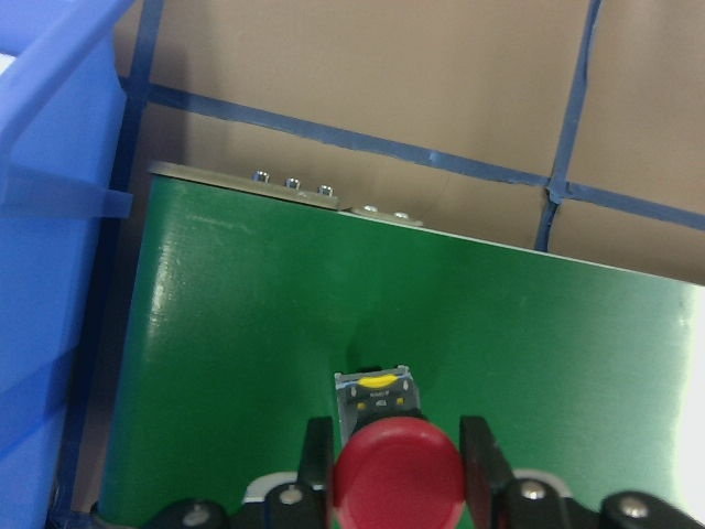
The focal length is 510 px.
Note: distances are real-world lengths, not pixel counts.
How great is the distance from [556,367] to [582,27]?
0.207 m

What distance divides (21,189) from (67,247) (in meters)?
0.069

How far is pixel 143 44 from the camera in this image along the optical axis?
27.1 cm

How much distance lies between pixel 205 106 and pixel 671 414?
289mm

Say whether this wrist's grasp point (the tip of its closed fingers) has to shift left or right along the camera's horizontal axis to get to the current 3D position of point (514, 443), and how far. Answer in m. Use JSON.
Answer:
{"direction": "right", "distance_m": 0.063}

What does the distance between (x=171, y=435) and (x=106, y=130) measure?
146 mm

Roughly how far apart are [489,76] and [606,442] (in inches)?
8.22

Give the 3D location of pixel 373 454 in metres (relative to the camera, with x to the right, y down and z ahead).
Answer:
(0.005, 0.052, 0.140)

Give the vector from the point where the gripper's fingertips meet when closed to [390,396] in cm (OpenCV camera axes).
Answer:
(-0.1, -1.4, 1.0)

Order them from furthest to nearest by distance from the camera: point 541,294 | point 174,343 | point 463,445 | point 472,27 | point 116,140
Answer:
point 472,27, point 116,140, point 541,294, point 174,343, point 463,445

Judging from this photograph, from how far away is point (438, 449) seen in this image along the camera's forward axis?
0.465 ft

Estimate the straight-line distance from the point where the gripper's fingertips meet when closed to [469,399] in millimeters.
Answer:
86

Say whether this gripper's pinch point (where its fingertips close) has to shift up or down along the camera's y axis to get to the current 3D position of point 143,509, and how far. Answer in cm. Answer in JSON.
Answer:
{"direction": "down", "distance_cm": 4.6}

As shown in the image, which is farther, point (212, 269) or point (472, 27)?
point (472, 27)

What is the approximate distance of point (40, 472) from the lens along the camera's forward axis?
0.246 m

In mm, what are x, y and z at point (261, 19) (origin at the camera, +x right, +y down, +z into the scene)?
(-52, -136, 281)

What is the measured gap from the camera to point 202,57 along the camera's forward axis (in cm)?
27.7

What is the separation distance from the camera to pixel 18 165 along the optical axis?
6.26 inches

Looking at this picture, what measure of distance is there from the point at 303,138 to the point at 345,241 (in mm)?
94

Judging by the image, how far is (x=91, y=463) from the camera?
0.907 feet

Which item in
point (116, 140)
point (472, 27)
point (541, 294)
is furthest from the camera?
point (472, 27)

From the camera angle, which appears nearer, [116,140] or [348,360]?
[348,360]

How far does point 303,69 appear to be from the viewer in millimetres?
286

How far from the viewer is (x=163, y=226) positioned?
0.211 metres

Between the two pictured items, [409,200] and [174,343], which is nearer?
[174,343]

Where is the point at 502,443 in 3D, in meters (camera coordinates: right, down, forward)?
(0.069, 0.083, 0.240)

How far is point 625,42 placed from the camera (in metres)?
0.311
